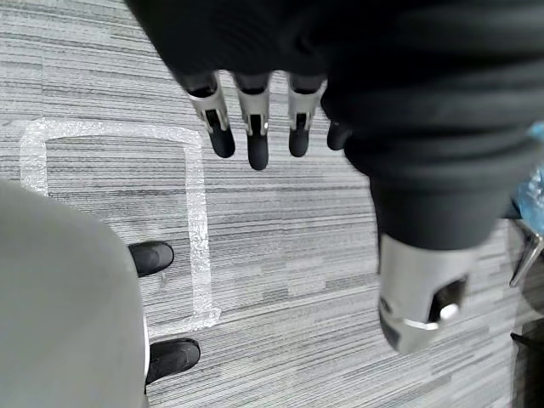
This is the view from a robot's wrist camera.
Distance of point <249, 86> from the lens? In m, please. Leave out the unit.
0.116

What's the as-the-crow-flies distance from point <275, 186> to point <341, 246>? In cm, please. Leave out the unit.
24.3

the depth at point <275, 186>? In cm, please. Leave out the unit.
63.2

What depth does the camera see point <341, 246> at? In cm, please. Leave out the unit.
69.7

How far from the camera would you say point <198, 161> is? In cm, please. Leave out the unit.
56.6

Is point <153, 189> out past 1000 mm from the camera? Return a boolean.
False

